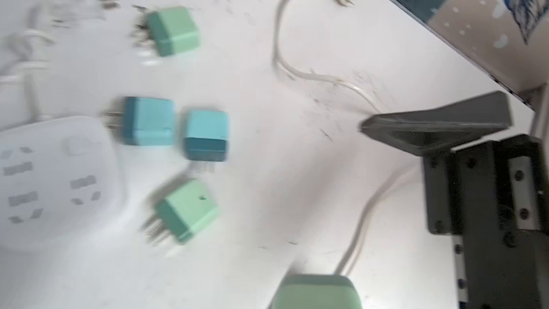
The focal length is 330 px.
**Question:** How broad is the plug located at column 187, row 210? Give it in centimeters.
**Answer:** approx. 4.2 centimeters

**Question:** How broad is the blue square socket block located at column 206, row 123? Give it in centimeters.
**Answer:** approx. 4.1 centimeters

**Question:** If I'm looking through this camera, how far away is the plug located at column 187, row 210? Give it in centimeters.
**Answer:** approx. 29.9 centimeters

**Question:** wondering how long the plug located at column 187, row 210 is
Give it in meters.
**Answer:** approx. 0.069 meters

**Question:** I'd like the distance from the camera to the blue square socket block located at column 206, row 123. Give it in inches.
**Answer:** approx. 13.0 inches

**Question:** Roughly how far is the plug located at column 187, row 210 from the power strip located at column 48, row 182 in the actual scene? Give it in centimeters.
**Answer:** approx. 11.1 centimeters

